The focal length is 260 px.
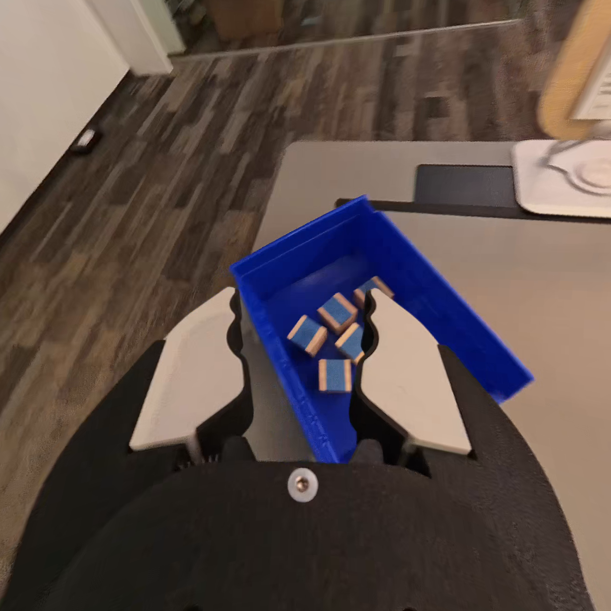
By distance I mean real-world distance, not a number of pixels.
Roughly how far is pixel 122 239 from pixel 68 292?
0.422 m

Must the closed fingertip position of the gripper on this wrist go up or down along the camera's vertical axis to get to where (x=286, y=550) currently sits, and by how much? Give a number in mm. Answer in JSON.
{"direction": "down", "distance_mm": 48}

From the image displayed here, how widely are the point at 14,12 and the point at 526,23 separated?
3430 mm

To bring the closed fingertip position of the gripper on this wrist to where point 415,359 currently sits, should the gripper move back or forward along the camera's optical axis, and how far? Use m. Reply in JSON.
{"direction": "back", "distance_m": 0.060}

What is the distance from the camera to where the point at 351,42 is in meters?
2.071

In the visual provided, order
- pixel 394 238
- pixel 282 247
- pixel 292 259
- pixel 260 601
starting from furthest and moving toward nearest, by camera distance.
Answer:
pixel 292 259
pixel 282 247
pixel 394 238
pixel 260 601

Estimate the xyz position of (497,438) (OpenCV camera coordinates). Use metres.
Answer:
(0.046, 0.032, 0.062)

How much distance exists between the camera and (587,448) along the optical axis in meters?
0.290

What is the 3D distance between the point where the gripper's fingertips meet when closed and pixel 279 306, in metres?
0.276

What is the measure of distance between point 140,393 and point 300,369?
313 mm

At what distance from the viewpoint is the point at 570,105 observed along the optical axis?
288mm

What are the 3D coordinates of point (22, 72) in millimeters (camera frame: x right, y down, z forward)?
(-1910, -1573, 1732)

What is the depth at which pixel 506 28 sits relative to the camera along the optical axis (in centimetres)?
179.5

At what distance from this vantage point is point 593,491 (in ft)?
0.905

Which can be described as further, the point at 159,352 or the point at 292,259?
the point at 292,259

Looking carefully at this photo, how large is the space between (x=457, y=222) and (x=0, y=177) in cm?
268.6

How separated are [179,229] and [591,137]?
166.8 cm

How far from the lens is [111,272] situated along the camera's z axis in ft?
4.885

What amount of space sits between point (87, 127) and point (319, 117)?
1.931 meters

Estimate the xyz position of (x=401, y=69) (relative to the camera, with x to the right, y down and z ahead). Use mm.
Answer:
(679, -1661, 1807)

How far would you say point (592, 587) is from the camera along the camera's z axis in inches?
9.81

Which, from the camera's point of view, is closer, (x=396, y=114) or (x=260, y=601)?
(x=260, y=601)

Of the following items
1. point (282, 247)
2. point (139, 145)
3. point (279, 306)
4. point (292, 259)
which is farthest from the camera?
point (139, 145)

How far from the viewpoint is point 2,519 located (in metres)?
1.046

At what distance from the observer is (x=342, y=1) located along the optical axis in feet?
7.831

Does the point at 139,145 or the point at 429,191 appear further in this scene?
the point at 139,145

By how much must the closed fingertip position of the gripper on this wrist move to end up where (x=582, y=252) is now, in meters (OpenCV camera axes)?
(0.408, -0.069, 0.232)
